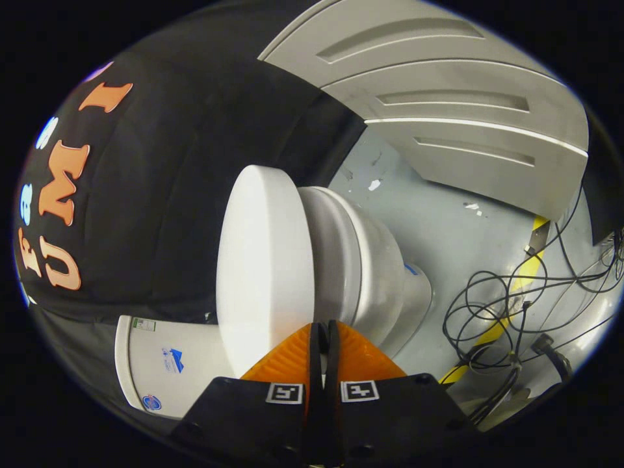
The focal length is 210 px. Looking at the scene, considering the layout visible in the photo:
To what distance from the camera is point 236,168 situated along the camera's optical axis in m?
0.826

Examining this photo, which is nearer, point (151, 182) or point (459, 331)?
point (459, 331)

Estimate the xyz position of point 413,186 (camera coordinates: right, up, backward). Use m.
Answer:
(0.338, 0.185, -0.642)

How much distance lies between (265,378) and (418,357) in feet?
1.949

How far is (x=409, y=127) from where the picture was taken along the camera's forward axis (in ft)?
0.969

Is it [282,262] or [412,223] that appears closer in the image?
[282,262]

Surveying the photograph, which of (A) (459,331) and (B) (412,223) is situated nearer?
(A) (459,331)

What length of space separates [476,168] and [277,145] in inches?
30.99

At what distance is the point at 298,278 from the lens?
0.144 metres

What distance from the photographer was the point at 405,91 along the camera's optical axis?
0.633 ft

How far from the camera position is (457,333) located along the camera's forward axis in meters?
0.394

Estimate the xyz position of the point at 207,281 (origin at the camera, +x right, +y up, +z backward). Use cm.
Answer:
(-58.9, -29.9, -106.8)

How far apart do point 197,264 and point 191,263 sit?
1.36 inches

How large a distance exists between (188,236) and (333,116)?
3.078 ft

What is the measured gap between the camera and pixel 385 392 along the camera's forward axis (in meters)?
0.055

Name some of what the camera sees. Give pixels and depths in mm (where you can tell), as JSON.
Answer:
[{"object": "white toilet", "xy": [350, 260]}, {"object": "floor", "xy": [441, 234], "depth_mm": 530}, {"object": "toilet lid", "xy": [264, 260]}, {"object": "cistern", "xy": [168, 366], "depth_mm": 312}, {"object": "black cloth wall", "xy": [181, 195], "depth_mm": 755}, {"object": "yellow strip", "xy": [519, 286]}]

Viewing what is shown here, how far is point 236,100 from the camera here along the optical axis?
2.140 feet

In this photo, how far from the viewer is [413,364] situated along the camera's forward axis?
45.1cm
